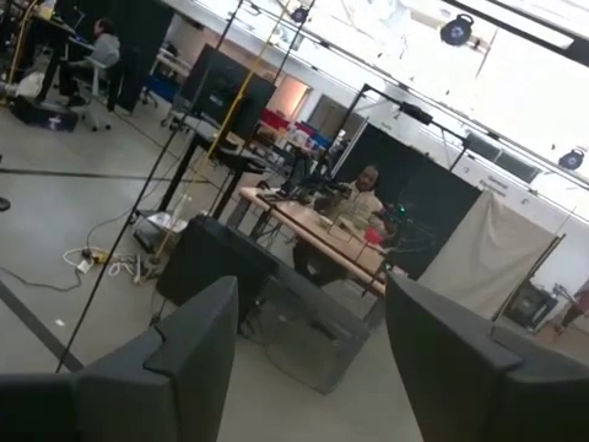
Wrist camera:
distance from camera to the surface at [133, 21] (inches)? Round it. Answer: About 180 inches
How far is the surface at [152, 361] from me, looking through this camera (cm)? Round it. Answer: About 6 centimetres
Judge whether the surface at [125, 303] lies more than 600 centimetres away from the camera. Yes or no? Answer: No
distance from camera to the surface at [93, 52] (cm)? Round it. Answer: About 426 centimetres
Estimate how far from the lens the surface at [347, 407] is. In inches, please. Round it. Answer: About 105 inches
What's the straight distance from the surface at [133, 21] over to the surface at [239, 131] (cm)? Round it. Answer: About 298 centimetres
